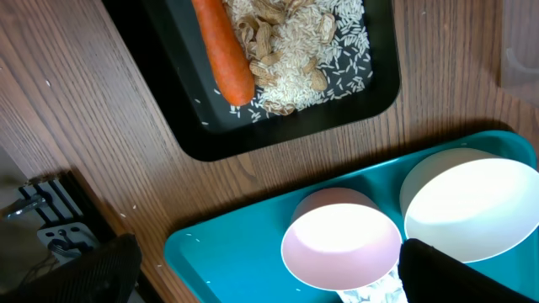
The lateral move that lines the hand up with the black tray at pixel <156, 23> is 95 millimetres to the left.
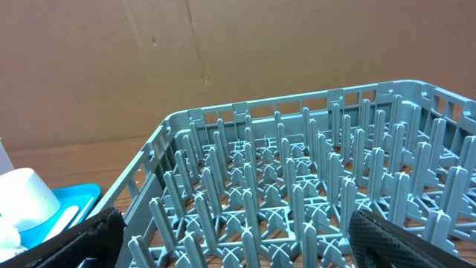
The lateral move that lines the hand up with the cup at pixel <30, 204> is 331 millimetres to the left.
